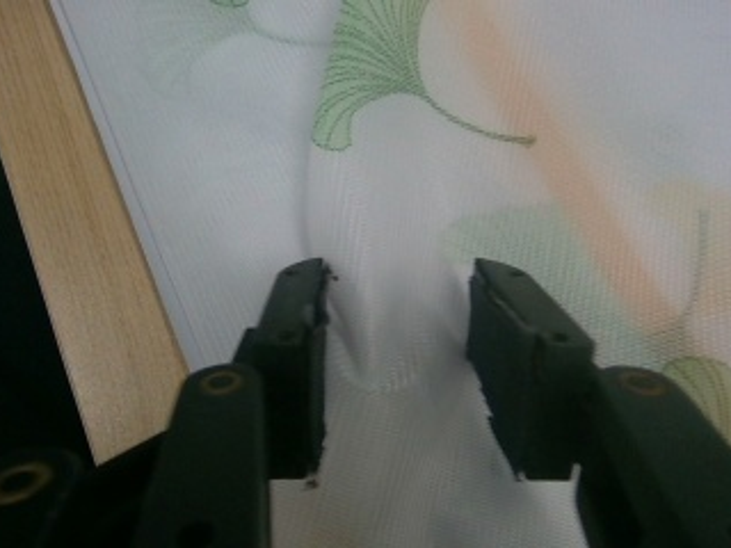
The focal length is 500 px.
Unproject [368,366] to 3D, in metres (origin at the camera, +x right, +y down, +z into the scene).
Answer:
(0.001, 0.018, 0.095)

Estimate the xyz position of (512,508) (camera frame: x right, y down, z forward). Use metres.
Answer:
(0.027, 0.042, 0.090)

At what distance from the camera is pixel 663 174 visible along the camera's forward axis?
12.3cm

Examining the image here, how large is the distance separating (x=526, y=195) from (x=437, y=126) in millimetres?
28

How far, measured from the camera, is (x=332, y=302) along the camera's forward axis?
0.097 m

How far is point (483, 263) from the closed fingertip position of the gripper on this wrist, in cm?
2.5

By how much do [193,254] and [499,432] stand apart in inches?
3.05

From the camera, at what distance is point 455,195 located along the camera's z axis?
121 mm

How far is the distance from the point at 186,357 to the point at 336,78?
0.078m

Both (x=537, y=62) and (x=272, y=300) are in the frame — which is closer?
(x=272, y=300)

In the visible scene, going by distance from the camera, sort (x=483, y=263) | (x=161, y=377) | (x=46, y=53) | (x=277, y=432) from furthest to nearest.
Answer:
1. (x=46, y=53)
2. (x=161, y=377)
3. (x=483, y=263)
4. (x=277, y=432)

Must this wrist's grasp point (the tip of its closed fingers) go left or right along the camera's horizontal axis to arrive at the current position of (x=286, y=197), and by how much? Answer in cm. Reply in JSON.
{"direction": "left", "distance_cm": 2.6}

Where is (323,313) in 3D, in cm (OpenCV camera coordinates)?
(-0.8, 0.7, 8.8)

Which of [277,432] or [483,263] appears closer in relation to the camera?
[277,432]

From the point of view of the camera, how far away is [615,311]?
11.3 cm

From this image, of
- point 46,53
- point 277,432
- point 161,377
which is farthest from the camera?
point 46,53

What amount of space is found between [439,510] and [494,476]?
0.039 feet

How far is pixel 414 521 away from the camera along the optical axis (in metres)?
0.091

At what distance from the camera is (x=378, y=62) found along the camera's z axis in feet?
0.420

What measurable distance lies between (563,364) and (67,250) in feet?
0.398

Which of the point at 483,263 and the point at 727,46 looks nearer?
the point at 483,263

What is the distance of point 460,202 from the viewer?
12.0cm

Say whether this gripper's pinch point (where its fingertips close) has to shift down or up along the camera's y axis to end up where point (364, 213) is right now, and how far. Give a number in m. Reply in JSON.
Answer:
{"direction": "up", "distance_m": 0.021}

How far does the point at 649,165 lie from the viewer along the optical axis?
0.123m

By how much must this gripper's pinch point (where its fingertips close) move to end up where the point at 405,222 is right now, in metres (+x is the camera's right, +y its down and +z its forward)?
(0.002, -0.019, 0.005)

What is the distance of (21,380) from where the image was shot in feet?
0.676
